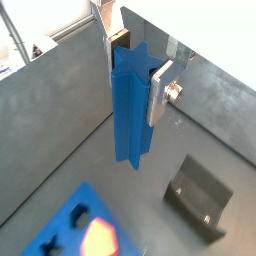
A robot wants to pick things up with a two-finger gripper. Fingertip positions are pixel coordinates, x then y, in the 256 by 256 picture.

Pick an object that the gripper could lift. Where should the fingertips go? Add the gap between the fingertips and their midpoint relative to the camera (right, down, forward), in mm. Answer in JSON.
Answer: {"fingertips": [[183, 227], [191, 202]], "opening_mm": 48, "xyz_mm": [139, 143, 346]}

